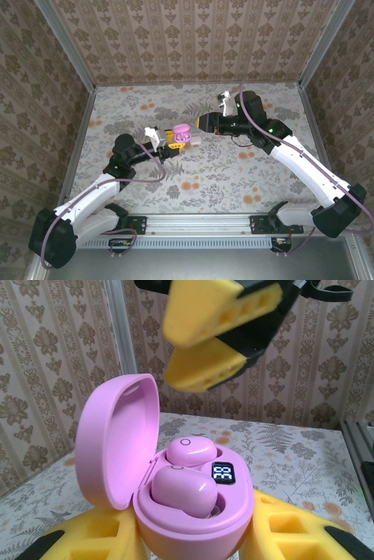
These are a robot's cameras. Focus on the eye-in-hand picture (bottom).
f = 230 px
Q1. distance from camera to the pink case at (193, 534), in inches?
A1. 2.3

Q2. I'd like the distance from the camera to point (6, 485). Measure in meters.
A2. 0.534

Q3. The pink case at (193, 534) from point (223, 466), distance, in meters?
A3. 0.033

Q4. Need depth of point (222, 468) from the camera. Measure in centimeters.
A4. 8.6

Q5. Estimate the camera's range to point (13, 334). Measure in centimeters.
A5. 51.8

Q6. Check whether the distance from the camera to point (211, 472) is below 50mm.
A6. No.

